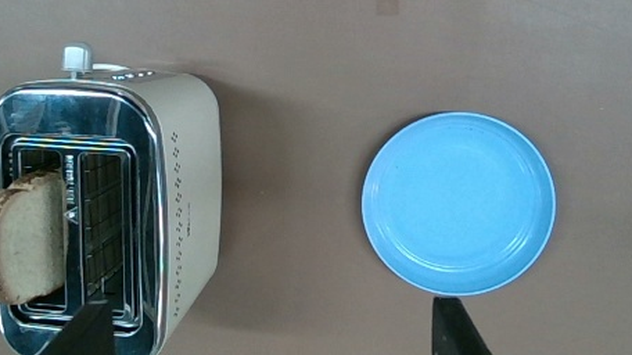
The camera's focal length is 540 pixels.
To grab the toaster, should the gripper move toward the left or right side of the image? left
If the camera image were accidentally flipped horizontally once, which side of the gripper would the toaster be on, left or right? right
